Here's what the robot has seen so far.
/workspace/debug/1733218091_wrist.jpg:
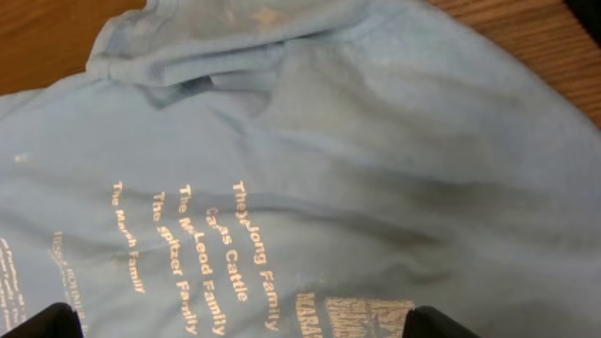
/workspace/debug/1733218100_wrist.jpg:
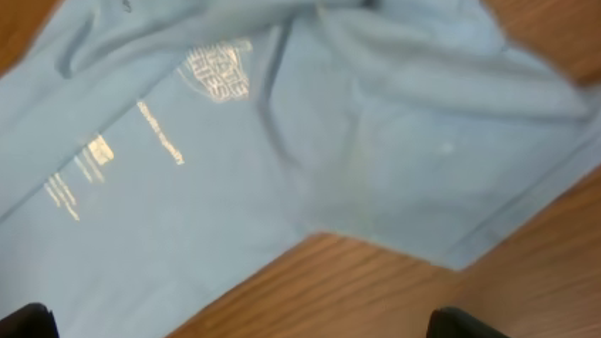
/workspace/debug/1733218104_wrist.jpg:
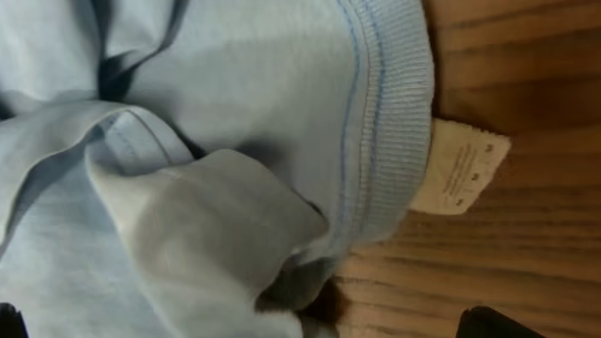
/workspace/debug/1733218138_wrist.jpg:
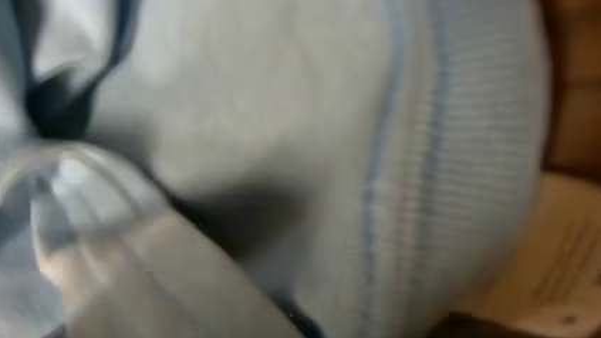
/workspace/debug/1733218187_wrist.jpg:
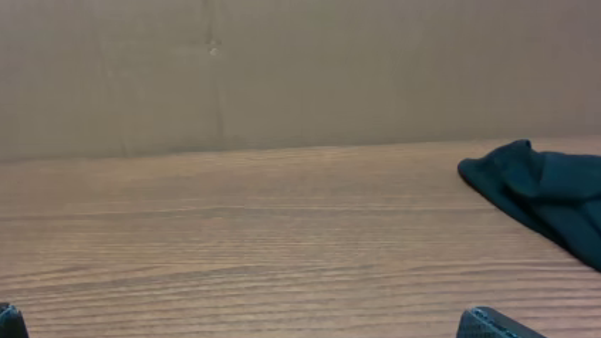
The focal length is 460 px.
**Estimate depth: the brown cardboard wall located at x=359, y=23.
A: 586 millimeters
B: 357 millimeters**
A: 586 millimeters

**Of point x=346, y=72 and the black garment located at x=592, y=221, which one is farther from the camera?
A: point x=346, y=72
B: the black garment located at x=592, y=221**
A: point x=346, y=72

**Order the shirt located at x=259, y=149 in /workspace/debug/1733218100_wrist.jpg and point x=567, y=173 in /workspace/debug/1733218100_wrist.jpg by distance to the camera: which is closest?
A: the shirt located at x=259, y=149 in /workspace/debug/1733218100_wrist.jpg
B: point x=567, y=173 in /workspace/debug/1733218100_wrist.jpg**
B: point x=567, y=173 in /workspace/debug/1733218100_wrist.jpg

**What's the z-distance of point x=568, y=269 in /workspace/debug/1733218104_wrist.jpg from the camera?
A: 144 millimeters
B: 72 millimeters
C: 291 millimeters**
A: 144 millimeters

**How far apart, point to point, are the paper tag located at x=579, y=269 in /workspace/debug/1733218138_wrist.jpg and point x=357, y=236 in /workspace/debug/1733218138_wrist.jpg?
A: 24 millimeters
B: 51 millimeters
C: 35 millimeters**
C: 35 millimeters

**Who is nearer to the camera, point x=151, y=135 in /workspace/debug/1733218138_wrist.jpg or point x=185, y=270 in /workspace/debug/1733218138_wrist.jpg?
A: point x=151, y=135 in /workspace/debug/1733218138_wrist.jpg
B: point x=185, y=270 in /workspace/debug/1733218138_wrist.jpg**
B: point x=185, y=270 in /workspace/debug/1733218138_wrist.jpg

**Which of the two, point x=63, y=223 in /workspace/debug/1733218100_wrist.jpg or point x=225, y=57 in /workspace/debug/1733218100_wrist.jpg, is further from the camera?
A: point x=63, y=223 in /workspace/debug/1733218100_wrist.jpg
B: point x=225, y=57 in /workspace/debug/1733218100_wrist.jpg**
A: point x=63, y=223 in /workspace/debug/1733218100_wrist.jpg

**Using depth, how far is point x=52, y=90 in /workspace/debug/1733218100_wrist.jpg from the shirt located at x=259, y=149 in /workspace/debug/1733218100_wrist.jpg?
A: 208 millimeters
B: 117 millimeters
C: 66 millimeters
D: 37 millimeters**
A: 208 millimeters

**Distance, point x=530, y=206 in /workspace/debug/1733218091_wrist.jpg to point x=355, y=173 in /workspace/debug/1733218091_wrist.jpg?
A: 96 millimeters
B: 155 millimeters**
A: 96 millimeters

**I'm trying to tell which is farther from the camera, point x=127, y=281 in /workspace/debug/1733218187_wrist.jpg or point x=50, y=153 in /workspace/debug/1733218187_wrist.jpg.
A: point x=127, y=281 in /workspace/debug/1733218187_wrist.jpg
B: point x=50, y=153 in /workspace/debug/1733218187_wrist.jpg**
B: point x=50, y=153 in /workspace/debug/1733218187_wrist.jpg

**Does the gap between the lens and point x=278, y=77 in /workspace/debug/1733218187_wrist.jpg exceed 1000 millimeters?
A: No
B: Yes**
A: No

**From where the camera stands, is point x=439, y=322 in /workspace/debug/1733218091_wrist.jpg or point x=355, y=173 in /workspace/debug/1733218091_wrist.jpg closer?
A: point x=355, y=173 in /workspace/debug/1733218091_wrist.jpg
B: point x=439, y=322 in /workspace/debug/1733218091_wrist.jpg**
B: point x=439, y=322 in /workspace/debug/1733218091_wrist.jpg

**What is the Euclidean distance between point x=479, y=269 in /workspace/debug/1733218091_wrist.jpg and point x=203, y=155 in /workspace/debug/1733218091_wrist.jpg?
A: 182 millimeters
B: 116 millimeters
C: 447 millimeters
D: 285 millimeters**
A: 182 millimeters

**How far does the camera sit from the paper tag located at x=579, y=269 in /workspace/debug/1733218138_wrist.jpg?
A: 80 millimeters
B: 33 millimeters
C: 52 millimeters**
A: 80 millimeters

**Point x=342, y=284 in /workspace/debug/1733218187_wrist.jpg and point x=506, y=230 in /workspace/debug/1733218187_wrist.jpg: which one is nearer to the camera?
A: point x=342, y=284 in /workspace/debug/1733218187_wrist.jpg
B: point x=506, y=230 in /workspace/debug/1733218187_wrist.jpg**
A: point x=342, y=284 in /workspace/debug/1733218187_wrist.jpg

